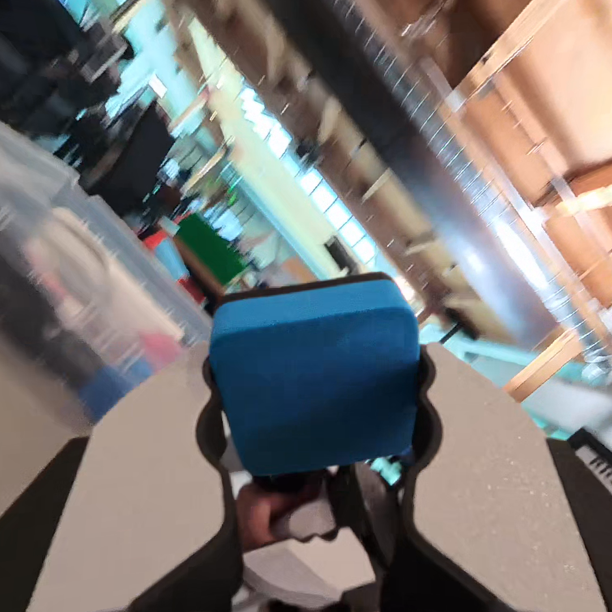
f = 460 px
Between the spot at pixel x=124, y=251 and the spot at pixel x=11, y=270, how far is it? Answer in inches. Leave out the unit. 8.0
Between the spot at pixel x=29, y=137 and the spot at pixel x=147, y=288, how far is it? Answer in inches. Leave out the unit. 206.9
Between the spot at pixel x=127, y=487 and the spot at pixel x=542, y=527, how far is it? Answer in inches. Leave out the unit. 2.7
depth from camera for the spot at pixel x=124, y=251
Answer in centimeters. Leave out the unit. 57.3
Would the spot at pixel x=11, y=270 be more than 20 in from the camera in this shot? No
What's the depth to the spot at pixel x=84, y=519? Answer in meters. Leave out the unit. 0.070
